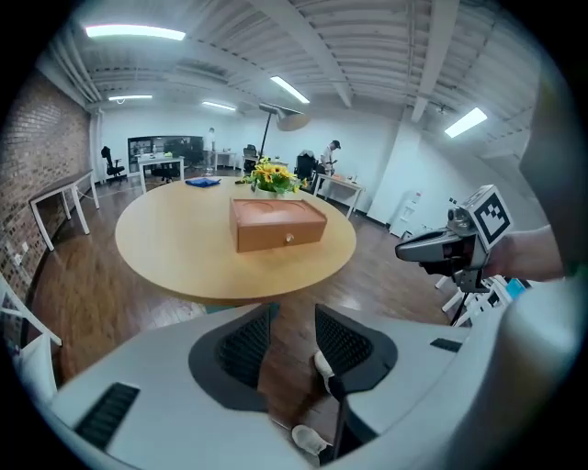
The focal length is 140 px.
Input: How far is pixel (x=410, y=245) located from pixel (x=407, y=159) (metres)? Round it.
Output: approx 3.62 meters
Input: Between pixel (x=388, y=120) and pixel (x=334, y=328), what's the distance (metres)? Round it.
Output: 4.27 meters
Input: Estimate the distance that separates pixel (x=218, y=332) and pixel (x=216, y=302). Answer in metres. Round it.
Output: approx 0.18 meters
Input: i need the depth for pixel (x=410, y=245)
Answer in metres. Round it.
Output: 0.19 meters from the camera.
